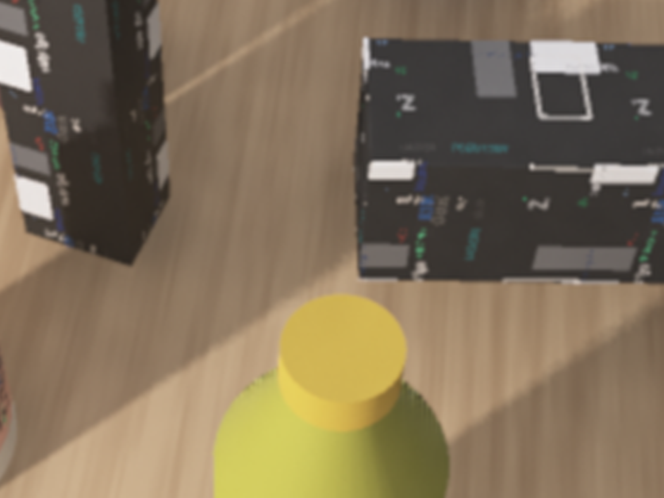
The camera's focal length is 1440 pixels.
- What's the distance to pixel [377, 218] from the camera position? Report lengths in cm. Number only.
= 53.8
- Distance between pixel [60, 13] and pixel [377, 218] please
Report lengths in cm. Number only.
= 14.4
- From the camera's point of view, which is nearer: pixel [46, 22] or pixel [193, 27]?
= pixel [46, 22]
